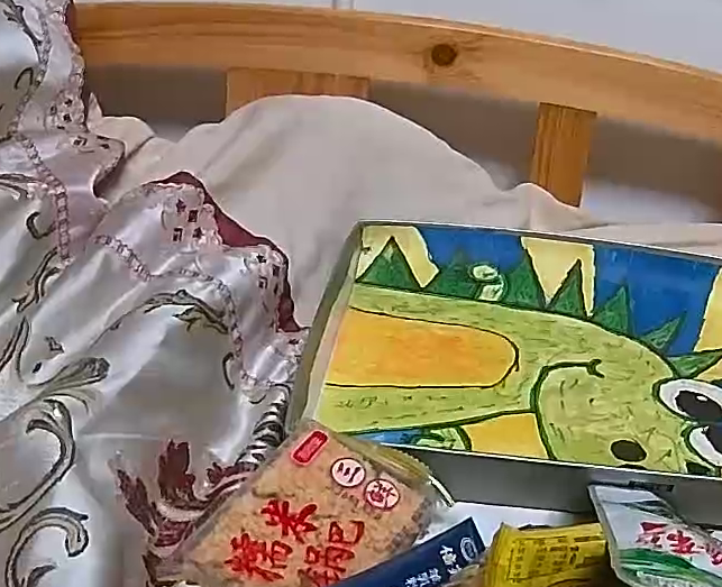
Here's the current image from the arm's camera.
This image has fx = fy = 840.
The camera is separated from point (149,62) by 69.7 centimetres.
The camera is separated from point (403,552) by 34.5 centimetres.
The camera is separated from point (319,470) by 37.3 centimetres.
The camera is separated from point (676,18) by 68.4 centimetres.
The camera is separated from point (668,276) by 59.2 centimetres.
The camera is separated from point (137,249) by 49.7 centimetres.
